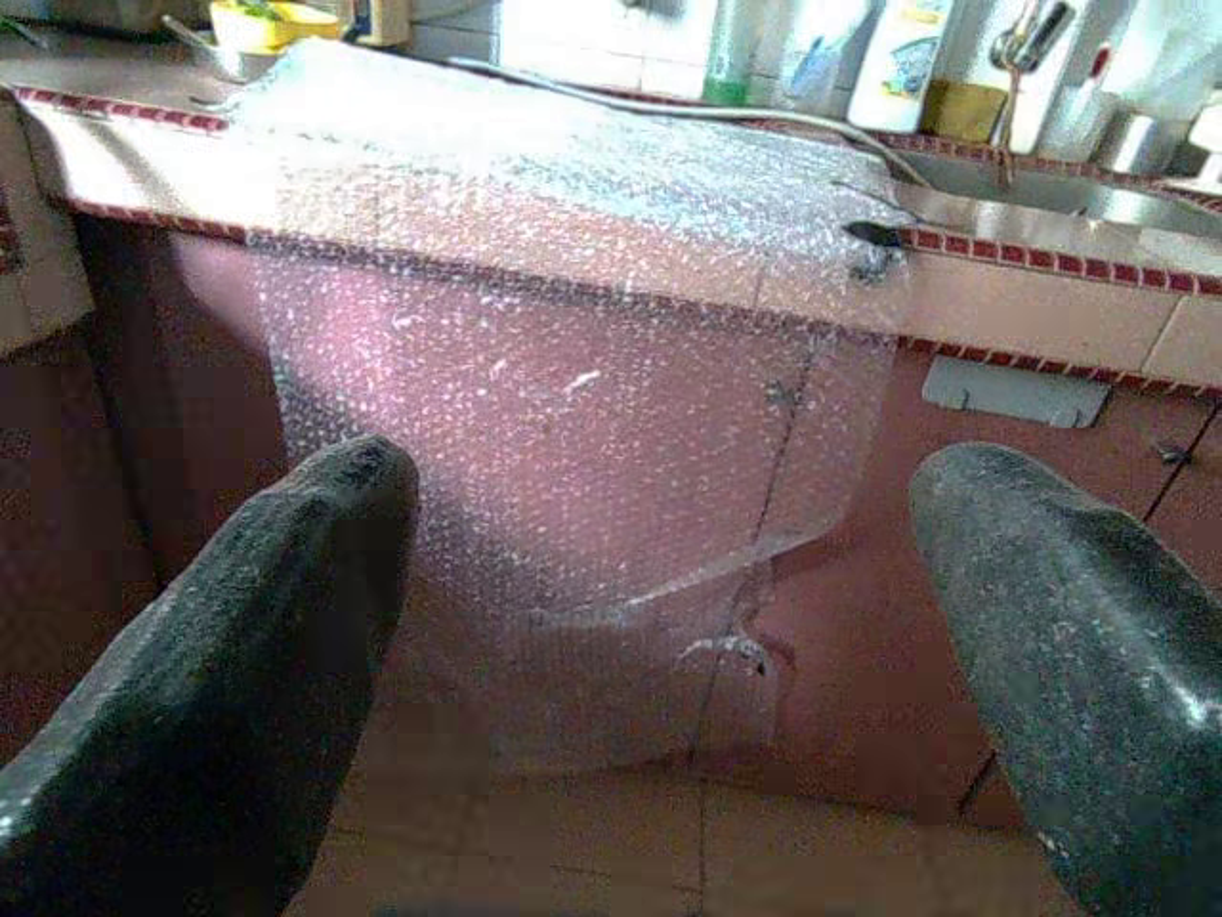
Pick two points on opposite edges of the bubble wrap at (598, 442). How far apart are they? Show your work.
Real span ≈ 46.8 cm
Opposite edges: (277, 379), (852, 492)
Span in pixels = sqrt((852 - 277)^2 + (492 - 379)^2) = 586 px
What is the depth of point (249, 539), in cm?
6.9
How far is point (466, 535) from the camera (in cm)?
66.3
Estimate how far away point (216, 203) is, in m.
0.570
